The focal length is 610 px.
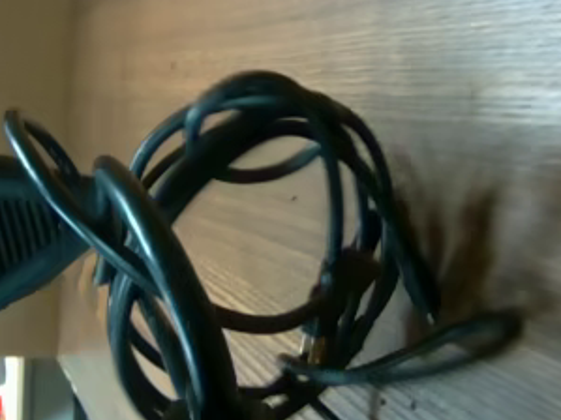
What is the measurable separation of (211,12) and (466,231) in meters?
0.28

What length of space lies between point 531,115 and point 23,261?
0.20m

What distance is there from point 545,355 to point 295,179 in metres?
0.17

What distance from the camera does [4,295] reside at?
0.23 meters

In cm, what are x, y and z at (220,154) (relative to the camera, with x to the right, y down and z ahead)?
(-1.9, -1.7, 18.5)

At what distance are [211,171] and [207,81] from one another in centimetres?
28.6

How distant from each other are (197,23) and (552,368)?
1.180ft

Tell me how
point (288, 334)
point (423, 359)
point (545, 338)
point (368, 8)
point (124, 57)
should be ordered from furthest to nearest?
point (124, 57), point (288, 334), point (368, 8), point (423, 359), point (545, 338)

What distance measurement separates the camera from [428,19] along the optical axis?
0.27 meters

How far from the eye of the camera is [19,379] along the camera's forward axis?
1991 mm

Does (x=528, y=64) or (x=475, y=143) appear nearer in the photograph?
(x=528, y=64)

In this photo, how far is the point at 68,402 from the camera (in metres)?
2.28

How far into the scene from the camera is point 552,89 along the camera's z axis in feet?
0.73

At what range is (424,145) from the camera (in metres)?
0.27

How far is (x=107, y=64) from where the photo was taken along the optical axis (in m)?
0.68

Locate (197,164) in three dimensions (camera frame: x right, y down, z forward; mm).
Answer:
(-25, -14, 182)

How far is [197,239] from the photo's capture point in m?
0.47

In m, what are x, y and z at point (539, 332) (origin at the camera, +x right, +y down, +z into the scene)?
(0.091, 0.044, 0.225)

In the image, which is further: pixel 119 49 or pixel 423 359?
pixel 119 49

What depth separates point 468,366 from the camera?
0.826ft

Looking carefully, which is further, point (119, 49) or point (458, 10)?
point (119, 49)

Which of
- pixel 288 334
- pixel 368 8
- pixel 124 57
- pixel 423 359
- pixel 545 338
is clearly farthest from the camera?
pixel 124 57

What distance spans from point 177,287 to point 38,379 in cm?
234.8
